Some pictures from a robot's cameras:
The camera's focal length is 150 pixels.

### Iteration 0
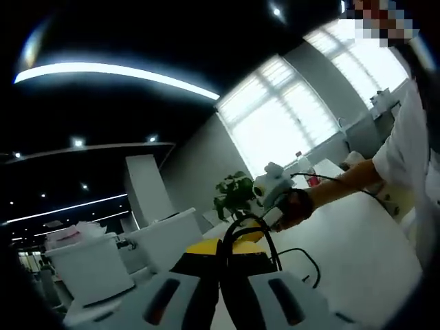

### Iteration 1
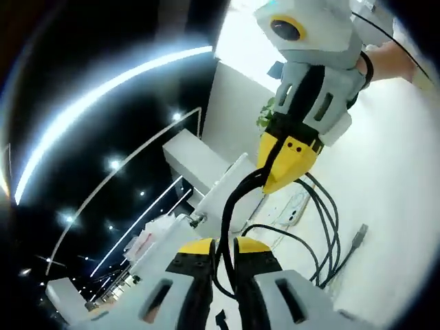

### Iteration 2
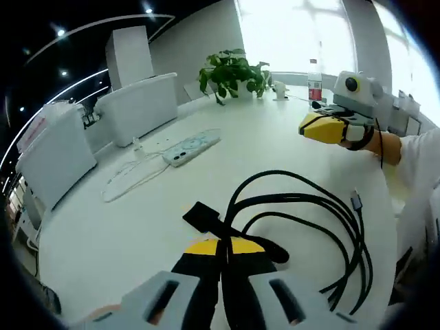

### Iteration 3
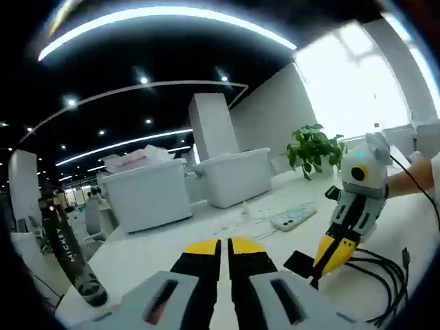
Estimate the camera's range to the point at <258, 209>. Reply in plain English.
Approximately 0.57 metres.
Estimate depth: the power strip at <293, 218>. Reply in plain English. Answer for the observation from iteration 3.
About 0.36 metres from the camera.
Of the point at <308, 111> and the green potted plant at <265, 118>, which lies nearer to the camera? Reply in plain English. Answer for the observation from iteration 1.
The point at <308, 111>, by the look of it.
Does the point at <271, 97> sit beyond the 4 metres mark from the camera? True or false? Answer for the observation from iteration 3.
False
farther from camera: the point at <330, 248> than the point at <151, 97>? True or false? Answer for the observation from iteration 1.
False
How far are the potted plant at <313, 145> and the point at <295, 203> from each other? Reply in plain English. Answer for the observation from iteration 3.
0.42 metres
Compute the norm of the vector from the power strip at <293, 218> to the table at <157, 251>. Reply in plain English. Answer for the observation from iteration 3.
About 0.42 metres, straight-line.
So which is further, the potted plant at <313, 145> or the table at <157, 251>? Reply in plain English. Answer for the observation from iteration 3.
It's the potted plant.
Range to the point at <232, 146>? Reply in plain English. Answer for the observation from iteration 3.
The point at <232, 146> sits about 3.15 metres away.
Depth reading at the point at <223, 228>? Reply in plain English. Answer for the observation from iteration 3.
0.46 metres.
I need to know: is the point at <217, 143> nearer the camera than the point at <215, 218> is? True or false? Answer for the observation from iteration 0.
False
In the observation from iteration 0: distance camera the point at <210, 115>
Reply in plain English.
Looks like 3.10 metres.
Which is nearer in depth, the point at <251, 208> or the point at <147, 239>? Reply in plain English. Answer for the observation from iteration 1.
The point at <147, 239>, it seems.
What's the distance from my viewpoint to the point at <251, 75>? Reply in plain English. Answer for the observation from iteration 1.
Depth: 2.28 metres.
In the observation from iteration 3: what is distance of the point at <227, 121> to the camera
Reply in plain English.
Depth: 3.19 metres.
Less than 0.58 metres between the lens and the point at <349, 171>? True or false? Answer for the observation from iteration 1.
True
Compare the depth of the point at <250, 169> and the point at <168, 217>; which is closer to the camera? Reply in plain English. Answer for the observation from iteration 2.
the point at <168, 217>
